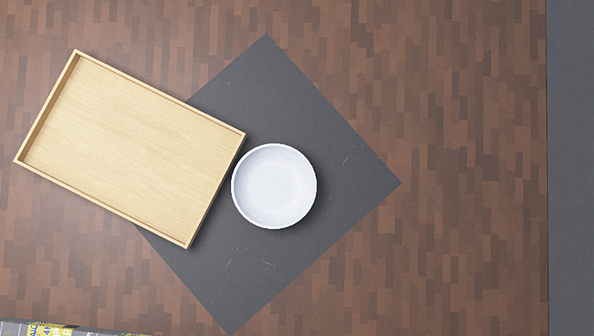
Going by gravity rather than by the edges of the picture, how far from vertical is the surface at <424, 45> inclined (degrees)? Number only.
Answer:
90
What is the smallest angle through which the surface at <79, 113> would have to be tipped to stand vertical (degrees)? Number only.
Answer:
90
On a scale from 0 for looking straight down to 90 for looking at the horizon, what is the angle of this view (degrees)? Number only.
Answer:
6
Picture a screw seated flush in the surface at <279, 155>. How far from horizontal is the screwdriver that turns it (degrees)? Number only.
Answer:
51
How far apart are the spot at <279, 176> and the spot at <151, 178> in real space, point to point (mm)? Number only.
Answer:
160
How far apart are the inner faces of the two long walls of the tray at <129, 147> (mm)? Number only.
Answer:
150
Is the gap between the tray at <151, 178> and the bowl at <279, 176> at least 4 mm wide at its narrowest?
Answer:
yes
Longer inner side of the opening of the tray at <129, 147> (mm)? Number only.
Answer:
231
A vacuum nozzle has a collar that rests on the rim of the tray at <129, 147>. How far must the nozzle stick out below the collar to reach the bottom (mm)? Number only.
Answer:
18
